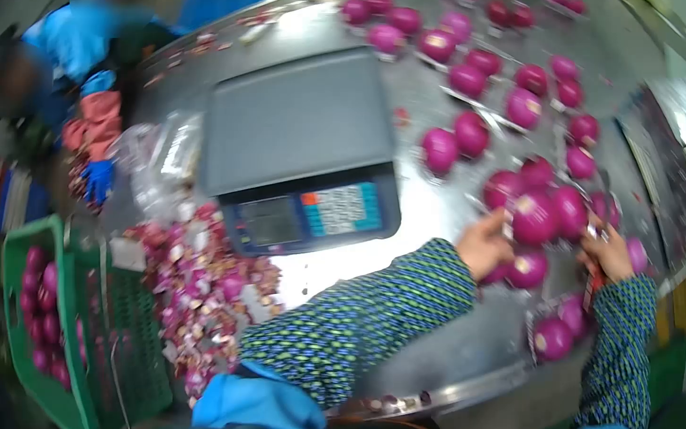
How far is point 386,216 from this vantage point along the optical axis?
1.571ft

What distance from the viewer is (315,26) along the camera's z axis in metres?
0.679

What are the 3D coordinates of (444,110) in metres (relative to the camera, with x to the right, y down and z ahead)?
(0.215, -0.220, 0.565)

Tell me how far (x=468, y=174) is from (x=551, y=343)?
0.362 meters

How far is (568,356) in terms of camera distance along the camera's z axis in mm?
340

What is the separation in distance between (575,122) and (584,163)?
0.304 feet

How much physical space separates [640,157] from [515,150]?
39.2 cm

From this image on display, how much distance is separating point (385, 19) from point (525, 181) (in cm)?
52.1

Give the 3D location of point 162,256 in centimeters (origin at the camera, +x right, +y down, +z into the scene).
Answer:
(-40.1, 9.8, 55.0)

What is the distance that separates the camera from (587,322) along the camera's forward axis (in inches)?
13.28

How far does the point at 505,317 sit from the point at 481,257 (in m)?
0.218

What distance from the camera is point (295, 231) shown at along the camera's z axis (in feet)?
1.616

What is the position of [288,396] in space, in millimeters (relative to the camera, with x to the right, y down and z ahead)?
(-46, 142, 192)

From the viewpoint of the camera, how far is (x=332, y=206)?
469 millimetres

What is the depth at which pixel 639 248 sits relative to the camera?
0.357 metres

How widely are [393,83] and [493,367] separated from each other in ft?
2.106

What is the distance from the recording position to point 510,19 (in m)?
0.532

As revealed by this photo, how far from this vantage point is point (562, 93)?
1.560ft
